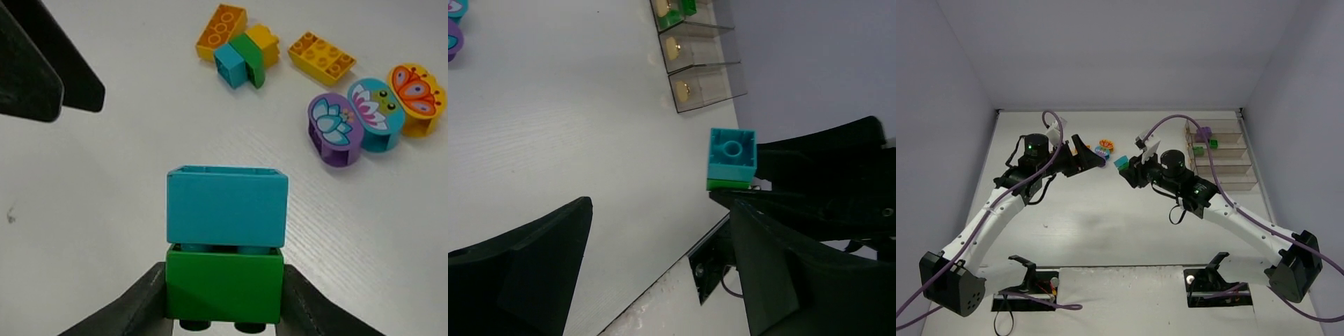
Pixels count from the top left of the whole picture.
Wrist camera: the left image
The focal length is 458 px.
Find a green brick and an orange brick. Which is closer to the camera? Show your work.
Green brick: at (224, 284), depth ~ 12.3 cm
Orange brick: at (322, 57), depth ~ 44.5 cm
Depths: 12.3 < 44.5
Answer: green brick
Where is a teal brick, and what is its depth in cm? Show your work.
Location: (227, 206)
Opposite edges: (165, 204), (286, 208)
Size in the image = sqrt((286 - 165)**2 + (208 - 204)**2) = 121 px
Real size ~ 3.2 cm
Distance from the camera = focal length * real size / size in the image = 458 * 3.2 / 121 = 12.1 cm
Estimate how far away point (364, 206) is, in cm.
39.7
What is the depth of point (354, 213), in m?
0.396
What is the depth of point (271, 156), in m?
0.433
